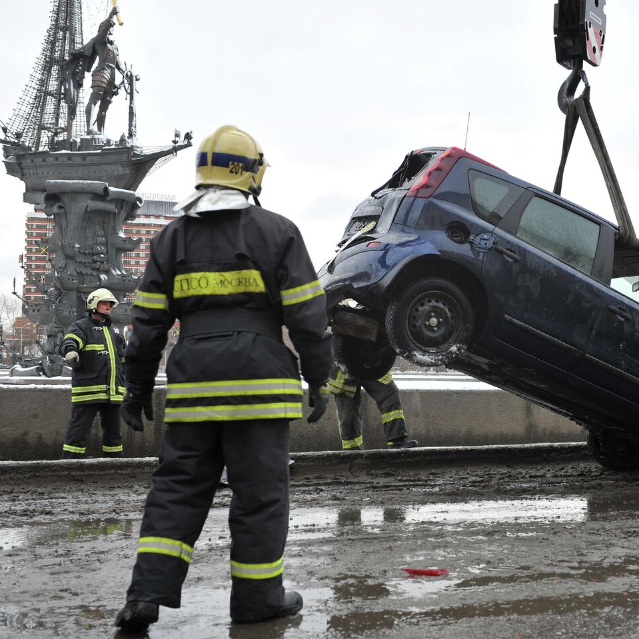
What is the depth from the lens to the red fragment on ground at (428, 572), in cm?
378.7
